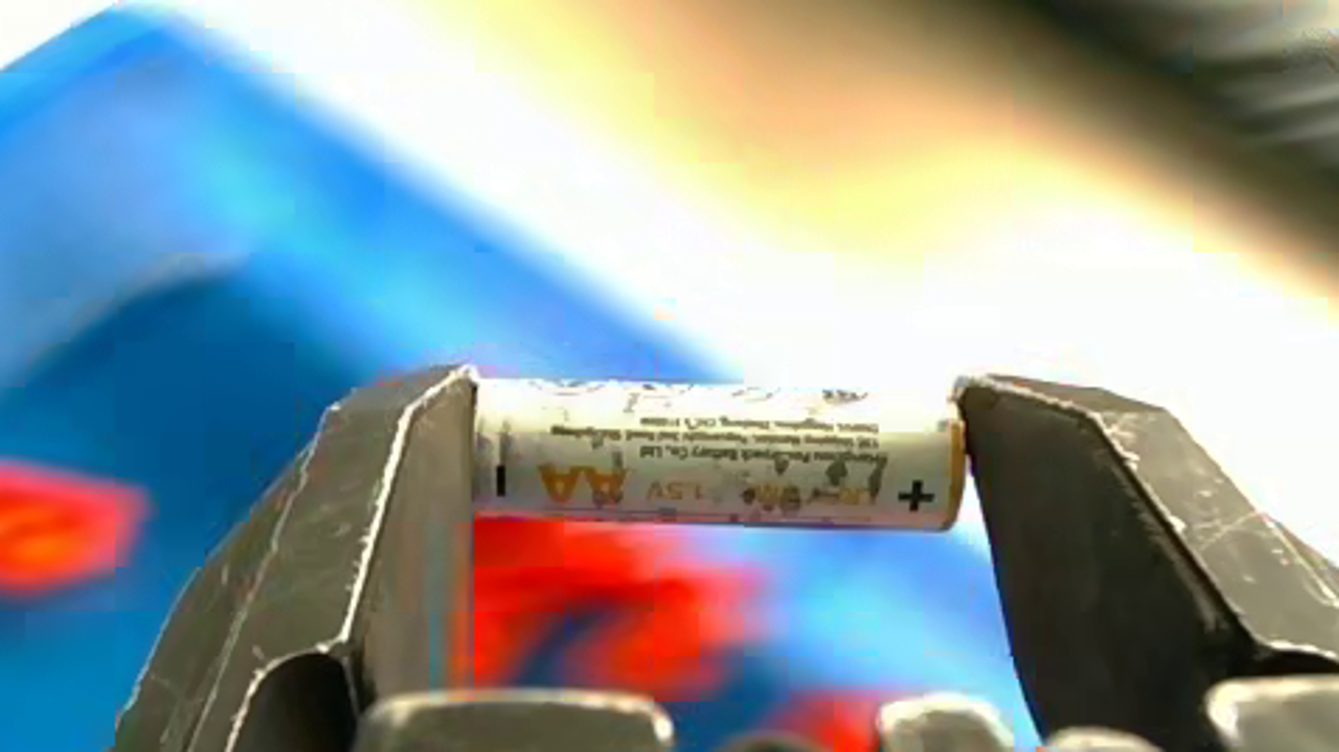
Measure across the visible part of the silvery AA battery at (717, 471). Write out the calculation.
Physical span ≈ 1.3 cm
Endpoints: (716, 522), (721, 384)
Span in pixels = sqrt((721 - 716)^2 + (522 - 384)^2) = 138 px
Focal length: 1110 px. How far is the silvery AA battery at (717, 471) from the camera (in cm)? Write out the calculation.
Distance from the camera = focal length * physical span / span in pixels = 1110 * 1.3 / 138 = 10.5 cm
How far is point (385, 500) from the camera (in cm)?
7.3
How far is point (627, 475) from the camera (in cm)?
10.7
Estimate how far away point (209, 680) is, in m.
0.062
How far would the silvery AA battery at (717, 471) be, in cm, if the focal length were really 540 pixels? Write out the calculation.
Distance from the camera = focal length * physical span / span in pixels = 540 * 1.3 / 138 = 5.1 cm
